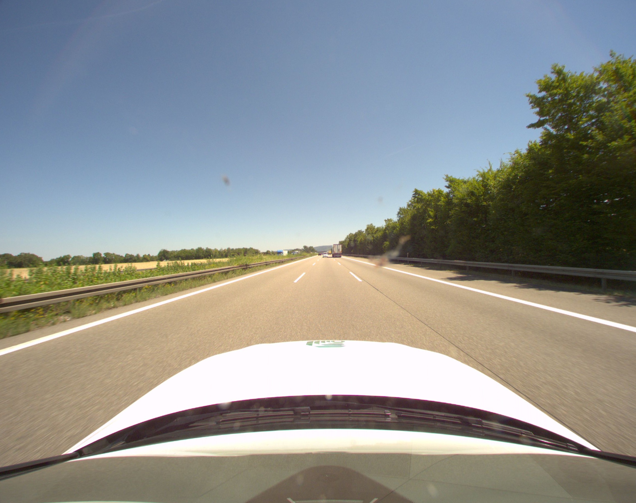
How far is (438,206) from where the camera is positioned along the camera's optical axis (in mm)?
26462

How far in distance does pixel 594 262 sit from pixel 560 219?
233cm

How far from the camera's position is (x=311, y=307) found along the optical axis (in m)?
6.67

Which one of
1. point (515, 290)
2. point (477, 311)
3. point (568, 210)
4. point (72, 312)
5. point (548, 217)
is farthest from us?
point (548, 217)

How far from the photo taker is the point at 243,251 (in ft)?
79.3

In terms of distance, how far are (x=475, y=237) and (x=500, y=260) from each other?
3315 millimetres

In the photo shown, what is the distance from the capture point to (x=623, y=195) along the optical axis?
28.5 ft

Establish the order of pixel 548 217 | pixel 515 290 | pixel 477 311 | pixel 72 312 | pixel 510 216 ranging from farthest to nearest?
1. pixel 510 216
2. pixel 548 217
3. pixel 515 290
4. pixel 72 312
5. pixel 477 311

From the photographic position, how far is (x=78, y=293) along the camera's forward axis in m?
6.56

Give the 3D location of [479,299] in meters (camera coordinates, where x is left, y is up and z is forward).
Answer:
(-4.79, -1.49, 7.28)

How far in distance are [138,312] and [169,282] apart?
446cm

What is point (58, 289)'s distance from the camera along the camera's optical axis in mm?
6264

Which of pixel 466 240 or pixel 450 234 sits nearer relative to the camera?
pixel 466 240

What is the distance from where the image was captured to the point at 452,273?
15.5 m

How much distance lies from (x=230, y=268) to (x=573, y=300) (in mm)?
17240

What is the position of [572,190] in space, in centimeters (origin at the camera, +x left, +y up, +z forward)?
(-1124, 265, 1068)

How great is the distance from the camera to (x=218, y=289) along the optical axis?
1050 centimetres

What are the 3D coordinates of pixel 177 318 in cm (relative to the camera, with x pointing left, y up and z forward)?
(352, -163, 577)

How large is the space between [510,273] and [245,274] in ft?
59.0

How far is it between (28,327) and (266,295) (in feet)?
18.2

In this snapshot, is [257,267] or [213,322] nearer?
[213,322]

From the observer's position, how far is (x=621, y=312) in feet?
18.1
